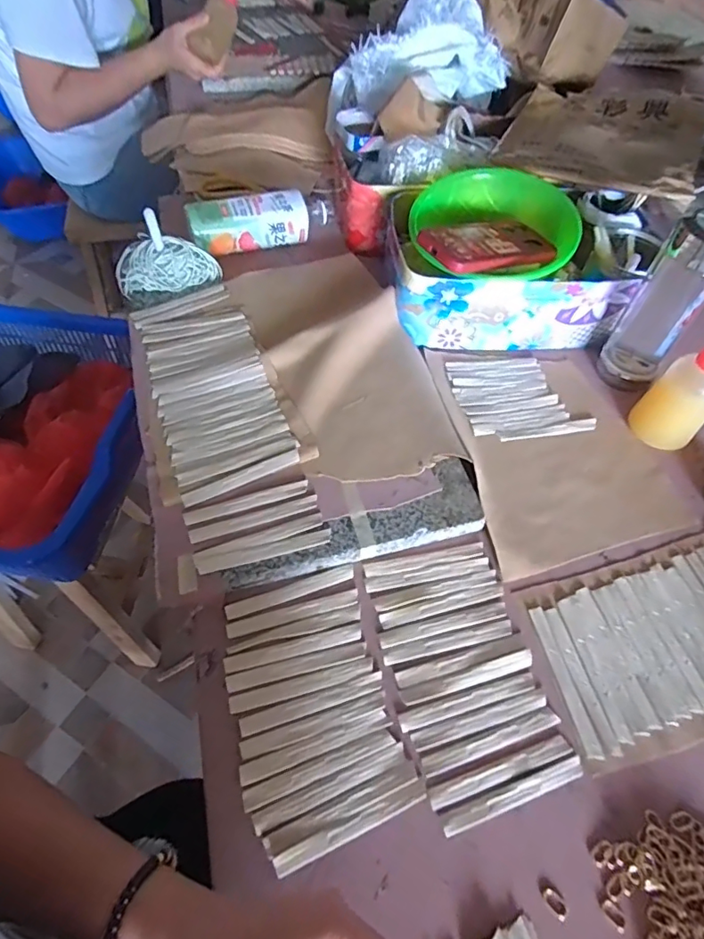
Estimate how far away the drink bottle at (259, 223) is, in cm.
71.0
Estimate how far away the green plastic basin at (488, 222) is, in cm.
61.5
